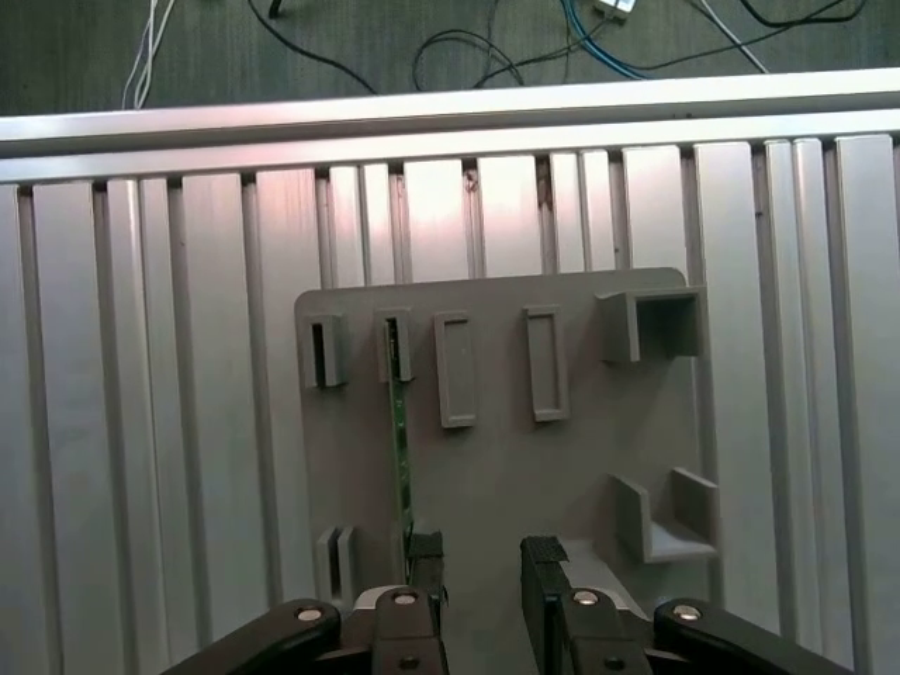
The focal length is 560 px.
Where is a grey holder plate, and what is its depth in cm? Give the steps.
Location: (523, 418)
Endpoints: (310, 488), (697, 464)
Size in pixels = √((697 − 310)² + (488 − 464)²) = 388 px
True size ≈ 20.4 cm
Distance = focal length × true size ÷ size in pixels = 560 × 20.4 ÷ 388 = 29.4 cm
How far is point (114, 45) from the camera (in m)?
1.12
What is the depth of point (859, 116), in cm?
30.2
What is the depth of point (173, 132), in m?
0.30
